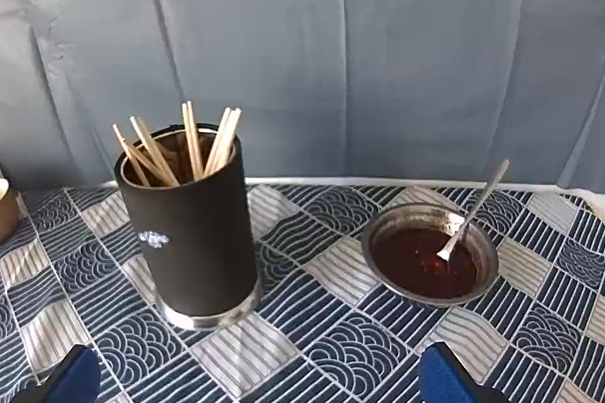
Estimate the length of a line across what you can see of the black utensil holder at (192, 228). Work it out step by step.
Physical size: about 9.6 cm
Edges: (141, 245), (251, 228)
Apparent size = sqrt((251 - 141)^2 + (245 - 228)^2) = 111 px
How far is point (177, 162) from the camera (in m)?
0.358
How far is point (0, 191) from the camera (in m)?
0.510
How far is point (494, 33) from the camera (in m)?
0.347
